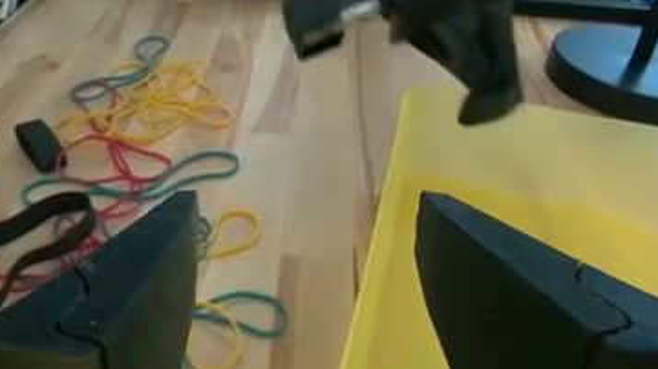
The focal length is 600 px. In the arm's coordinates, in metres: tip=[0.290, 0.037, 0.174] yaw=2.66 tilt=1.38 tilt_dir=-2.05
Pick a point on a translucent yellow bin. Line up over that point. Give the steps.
Translucent yellow bin: pixel (613, 187)
Going straight down, the gripper lands: below the image
Gap right in the image ≈ 0.222 m
Gap up in the image ≈ 0.231 m
Image right, in the arm's axes = (cos(yaw), sin(yaw)) = (cos(2.66), sin(2.66)) = (-0.886, 0.463)
Image up, in the arm's axes = (-sin(yaw), cos(yaw)) = (-0.463, -0.886)
Move = gap right × image right + gap up × image up = 0.222 × (-0.886, 0.463) + 0.231 × (-0.463, -0.886) = (-0.304, -0.102) m
New position = tip + move = (0.290, 0.037) + (-0.304, -0.102) = (-0.014, -0.065) m
Length of the move = √((-0.304)² + (-0.102)²) = 0.321 m
Lined up already (within 0.02 m)? 0.321 ≥ 0.02, so no
